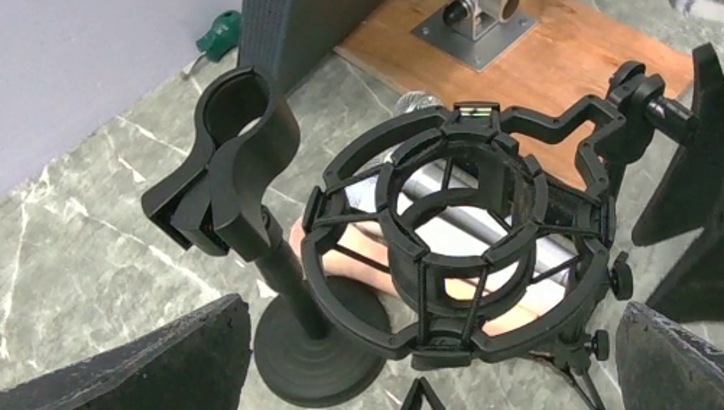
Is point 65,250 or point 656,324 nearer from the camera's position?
point 656,324

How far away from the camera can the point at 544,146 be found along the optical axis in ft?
1.872

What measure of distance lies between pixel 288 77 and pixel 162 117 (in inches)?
6.18

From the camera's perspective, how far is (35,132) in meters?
0.657

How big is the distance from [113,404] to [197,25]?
676 mm

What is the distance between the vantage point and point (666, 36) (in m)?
0.642

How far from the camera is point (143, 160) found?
0.662 metres

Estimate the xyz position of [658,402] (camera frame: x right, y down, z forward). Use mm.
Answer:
(56, 37, 109)

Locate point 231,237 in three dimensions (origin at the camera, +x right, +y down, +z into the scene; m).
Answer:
(-0.061, 0.016, 0.312)

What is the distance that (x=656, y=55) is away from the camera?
0.612 m

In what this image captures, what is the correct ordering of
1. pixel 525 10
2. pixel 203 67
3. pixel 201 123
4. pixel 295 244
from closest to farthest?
1. pixel 201 123
2. pixel 295 244
3. pixel 525 10
4. pixel 203 67

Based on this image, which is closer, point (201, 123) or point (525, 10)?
point (201, 123)

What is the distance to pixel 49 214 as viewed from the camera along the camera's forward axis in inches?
25.32

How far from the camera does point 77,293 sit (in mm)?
585

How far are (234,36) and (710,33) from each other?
52.0 cm

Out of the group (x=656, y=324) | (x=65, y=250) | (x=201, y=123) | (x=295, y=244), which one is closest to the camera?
(x=656, y=324)

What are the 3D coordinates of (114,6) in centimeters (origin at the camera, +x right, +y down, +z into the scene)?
(-23.1, -18.8, 64.4)

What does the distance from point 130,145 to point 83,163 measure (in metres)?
0.048

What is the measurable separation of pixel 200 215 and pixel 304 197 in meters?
0.292

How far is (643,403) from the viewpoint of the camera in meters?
0.117

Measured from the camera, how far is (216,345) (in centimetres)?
13.2

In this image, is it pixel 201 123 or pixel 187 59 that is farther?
pixel 187 59

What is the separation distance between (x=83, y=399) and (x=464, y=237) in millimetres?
442
